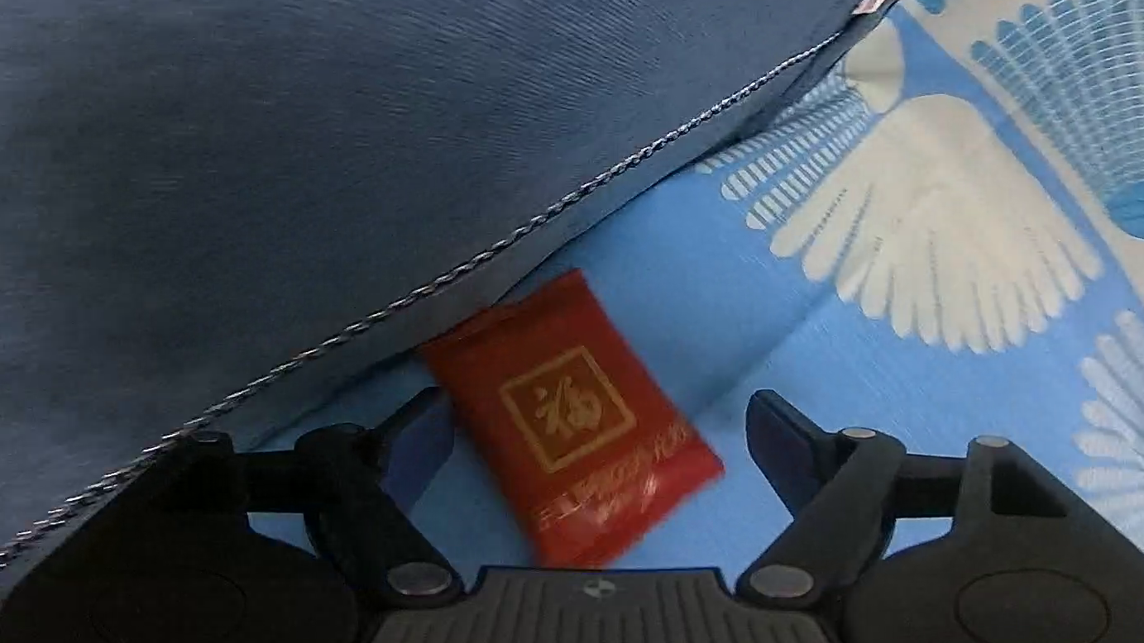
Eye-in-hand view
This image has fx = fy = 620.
Q1. On screen, relative to the blue cushion at (373, 30), is the red packet at (574, 419) up or down?
A1. down

Q2. Would the red packet at (574, 419) turn out narrow enough for fingers spreading to 0.028 m? Return a boolean.
A2. false

Q3. Is the red packet at (574, 419) to the left or right of the blue cushion at (373, 30) in the image?
A3. right

Q4. Would you say the blue cushion at (373, 30) is farther from the viewer than the red packet at (574, 419), or closer to the viewer?
A4. closer

